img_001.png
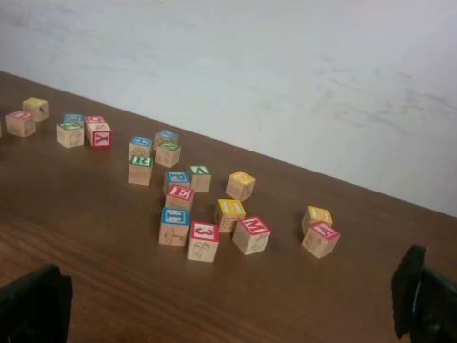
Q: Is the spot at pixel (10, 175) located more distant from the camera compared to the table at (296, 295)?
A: Yes
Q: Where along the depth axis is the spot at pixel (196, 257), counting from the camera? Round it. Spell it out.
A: Thirteen inches
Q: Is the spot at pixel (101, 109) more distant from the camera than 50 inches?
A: No
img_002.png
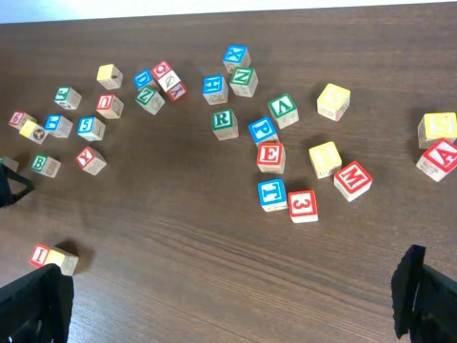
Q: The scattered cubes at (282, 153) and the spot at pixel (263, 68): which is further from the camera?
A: The spot at pixel (263, 68)
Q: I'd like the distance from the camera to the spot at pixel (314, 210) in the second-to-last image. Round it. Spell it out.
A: Seventeen inches
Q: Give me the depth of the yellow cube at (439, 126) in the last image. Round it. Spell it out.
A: Fourteen inches
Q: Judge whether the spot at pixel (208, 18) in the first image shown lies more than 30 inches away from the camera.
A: No
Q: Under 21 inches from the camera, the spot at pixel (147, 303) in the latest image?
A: Yes
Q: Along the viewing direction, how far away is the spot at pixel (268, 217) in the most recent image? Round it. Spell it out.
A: Sixteen inches
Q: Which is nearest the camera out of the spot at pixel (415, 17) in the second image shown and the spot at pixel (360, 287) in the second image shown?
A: The spot at pixel (360, 287) in the second image shown
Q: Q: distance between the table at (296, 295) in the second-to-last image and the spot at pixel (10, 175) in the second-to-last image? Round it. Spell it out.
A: Fifteen inches
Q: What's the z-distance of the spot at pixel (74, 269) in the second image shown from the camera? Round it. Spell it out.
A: Eighteen inches
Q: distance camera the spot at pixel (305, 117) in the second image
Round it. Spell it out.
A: Seventeen inches
